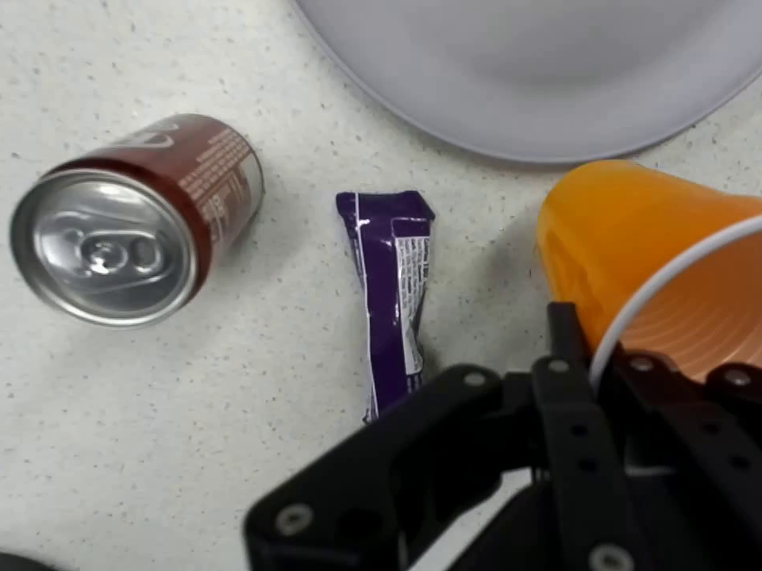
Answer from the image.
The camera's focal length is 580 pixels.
required jaw opening for the red Dr Pepper can: 6cm
the red Dr Pepper can compared to the orange cup, nearer: the orange cup
the red Dr Pepper can length estimate: 10cm
